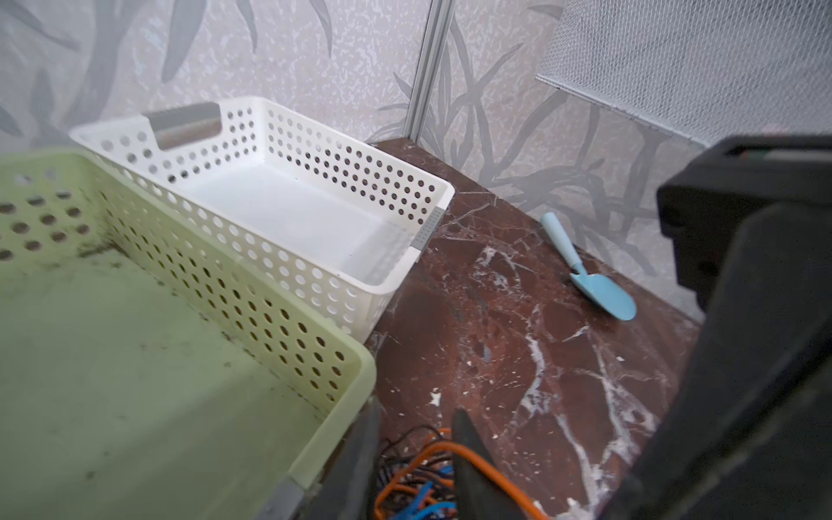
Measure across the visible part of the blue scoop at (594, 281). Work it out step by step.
True size ≈ 18.3 cm
Endpoints: (543, 226), (630, 319)
Size in pixels = √((630 - 543)² + (319 - 226)²) = 127 px
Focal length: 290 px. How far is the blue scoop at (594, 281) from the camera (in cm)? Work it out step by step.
Distance from the camera = focal length · true size / size in pixels = 290 · 18.3 / 127 = 41.8 cm
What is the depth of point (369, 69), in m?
0.554
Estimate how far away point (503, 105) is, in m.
0.589
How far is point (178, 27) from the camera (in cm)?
33.0
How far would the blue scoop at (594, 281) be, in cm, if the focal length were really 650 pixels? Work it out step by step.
Distance from the camera = focal length · true size / size in pixels = 650 · 18.3 / 127 = 93.7 cm
